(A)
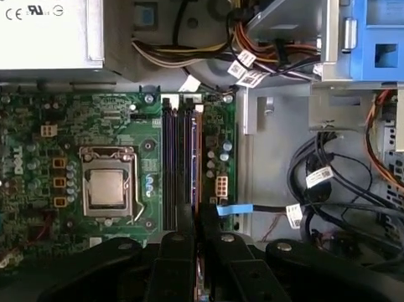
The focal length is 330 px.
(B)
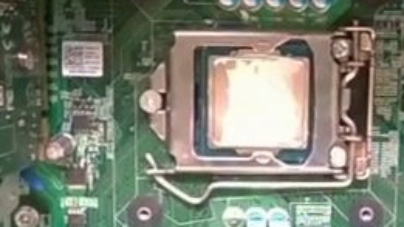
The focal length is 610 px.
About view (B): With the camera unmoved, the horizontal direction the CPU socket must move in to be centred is left.
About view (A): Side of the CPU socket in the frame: left.
